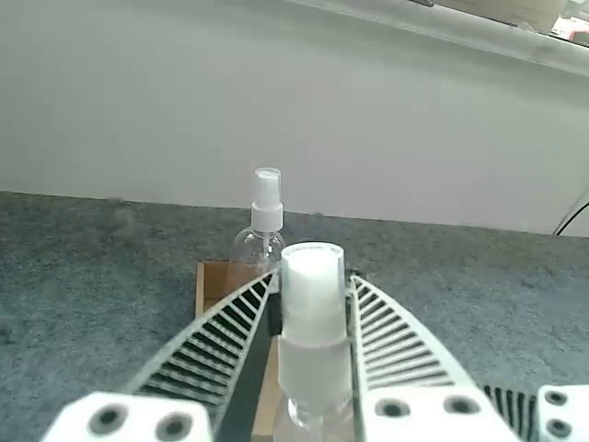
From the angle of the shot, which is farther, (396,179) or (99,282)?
(396,179)

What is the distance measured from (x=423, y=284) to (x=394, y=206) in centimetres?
18.2

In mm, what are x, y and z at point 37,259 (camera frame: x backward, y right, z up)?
(-429, -264, -39)

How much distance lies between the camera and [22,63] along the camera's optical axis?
0.47m

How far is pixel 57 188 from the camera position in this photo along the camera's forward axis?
556 mm

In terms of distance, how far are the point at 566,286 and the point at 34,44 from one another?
0.76m

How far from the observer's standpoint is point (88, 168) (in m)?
0.55

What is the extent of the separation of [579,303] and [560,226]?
246 mm

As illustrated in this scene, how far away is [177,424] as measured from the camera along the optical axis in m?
0.07

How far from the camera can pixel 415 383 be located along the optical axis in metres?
0.08

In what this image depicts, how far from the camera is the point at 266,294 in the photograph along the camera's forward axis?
0.400ft

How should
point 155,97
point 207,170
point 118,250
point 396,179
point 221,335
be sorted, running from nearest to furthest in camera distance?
point 221,335
point 118,250
point 155,97
point 207,170
point 396,179

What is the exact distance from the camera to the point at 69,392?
12.42 inches

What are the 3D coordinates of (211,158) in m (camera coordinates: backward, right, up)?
(-0.574, -0.114, 0.086)

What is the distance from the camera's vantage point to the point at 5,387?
31.1 centimetres

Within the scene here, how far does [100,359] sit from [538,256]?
0.64m

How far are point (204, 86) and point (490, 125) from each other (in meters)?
0.42

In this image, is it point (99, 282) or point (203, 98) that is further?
point (203, 98)

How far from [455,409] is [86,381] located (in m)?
0.33

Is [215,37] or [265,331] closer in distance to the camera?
[265,331]

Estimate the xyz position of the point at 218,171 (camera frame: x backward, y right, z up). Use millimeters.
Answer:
(-587, -106, 69)

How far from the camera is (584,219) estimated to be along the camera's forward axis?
76.8 centimetres

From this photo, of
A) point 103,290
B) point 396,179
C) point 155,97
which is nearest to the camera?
point 103,290
